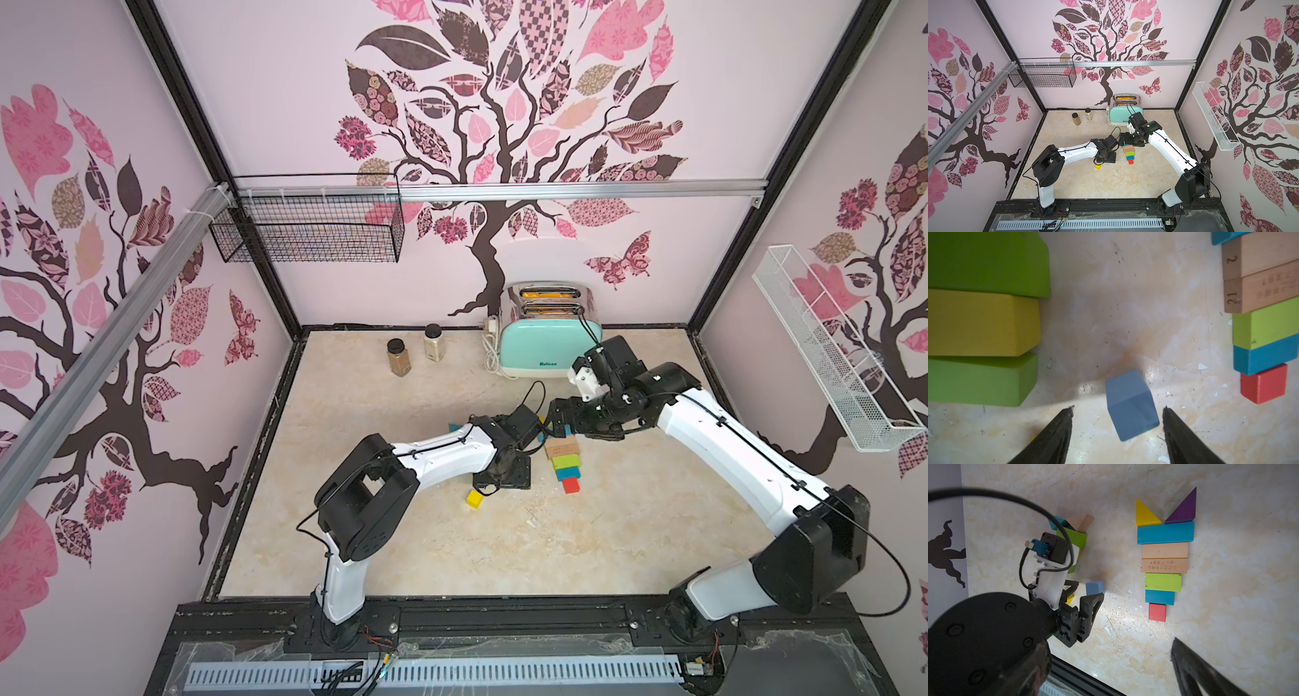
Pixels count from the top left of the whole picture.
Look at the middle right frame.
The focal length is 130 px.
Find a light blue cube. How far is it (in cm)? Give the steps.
Location: (1130, 404)
Edges: (1109, 413), (1152, 396)
Size in the image = √((1152 − 1109)² + (413 − 396)²) = 46 px
Physical size ≈ 3.0 cm
Depth = focal length × physical size / size in the image = 130 × 3.0 / 46 = 8.5 cm
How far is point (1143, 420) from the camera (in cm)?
8.8
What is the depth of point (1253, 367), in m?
0.11
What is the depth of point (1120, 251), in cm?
8.9
